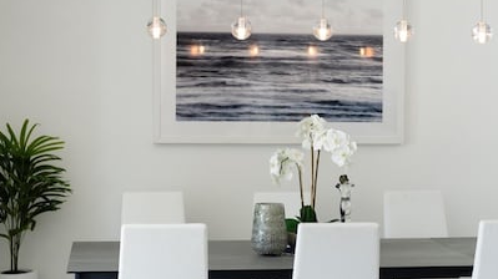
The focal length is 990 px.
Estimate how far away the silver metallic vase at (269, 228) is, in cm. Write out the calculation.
Edge pixels: (269, 202), (269, 255)
Actual span ≈ 23.9 cm
Span in pixels = 255 − 202 = 53 px
Depth = focal length × actual span / span in pixels = 990 × 23.9 / 53 = 446.4 cm
